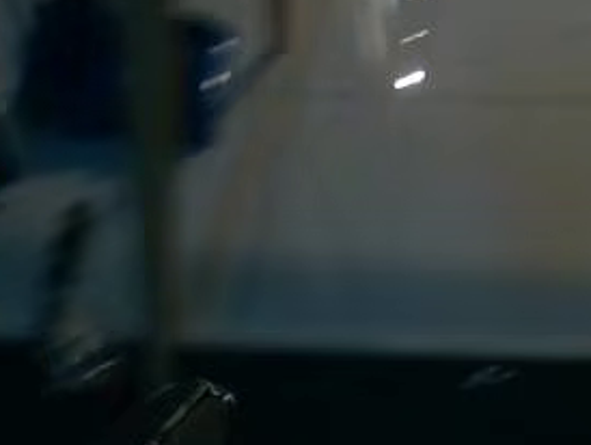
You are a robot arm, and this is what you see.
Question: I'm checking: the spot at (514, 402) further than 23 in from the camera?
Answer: Yes.

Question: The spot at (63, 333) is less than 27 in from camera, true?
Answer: No.

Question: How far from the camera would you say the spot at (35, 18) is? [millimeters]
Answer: 1281 mm.

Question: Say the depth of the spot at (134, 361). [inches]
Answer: 40.2 in.

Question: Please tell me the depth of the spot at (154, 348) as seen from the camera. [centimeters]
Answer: 94.5 cm.

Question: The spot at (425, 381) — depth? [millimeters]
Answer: 955 mm.

